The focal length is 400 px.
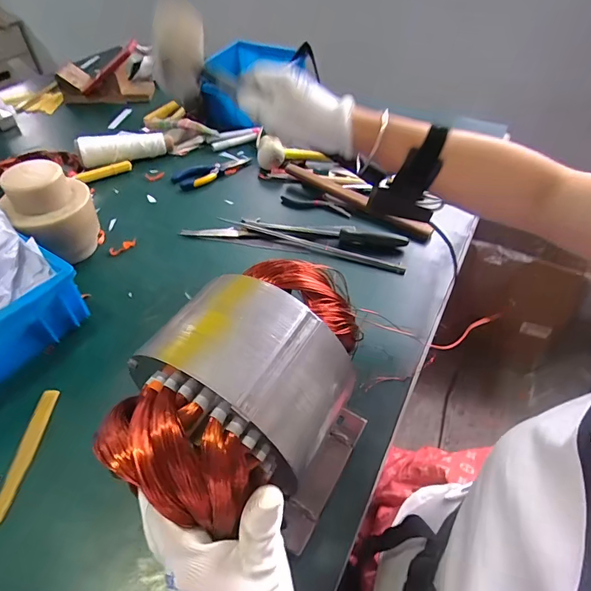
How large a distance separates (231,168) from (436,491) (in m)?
0.627

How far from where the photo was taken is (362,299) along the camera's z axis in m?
0.576

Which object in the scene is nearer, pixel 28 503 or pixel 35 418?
pixel 28 503

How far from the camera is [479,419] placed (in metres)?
1.264

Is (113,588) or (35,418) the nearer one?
(113,588)

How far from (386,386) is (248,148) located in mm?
565

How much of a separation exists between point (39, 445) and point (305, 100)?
17.24 inches

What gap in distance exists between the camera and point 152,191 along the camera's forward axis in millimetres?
713

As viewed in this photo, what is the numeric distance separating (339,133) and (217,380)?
29.2 cm

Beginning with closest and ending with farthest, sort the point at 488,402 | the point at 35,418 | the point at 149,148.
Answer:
the point at 35,418 < the point at 149,148 < the point at 488,402

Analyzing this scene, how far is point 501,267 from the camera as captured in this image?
44.09 inches

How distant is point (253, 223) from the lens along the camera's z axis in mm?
638

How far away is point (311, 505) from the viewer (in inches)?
13.50

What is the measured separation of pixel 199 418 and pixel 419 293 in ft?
1.336

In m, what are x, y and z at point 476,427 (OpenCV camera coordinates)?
(0.568, 0.414, 1.248)

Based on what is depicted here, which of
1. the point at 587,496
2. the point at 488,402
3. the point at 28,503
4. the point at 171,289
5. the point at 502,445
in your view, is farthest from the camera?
the point at 488,402

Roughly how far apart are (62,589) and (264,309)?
0.932ft

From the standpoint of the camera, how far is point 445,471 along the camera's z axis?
1.665ft

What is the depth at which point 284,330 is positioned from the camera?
26.8 centimetres

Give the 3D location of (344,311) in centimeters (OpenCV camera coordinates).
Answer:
(4.0, 1.3, 32.3)

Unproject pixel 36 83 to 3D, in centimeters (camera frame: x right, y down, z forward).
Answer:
(-141.3, -115.4, 216.9)

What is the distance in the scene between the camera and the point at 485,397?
1.355m

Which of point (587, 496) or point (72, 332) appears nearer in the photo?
point (587, 496)
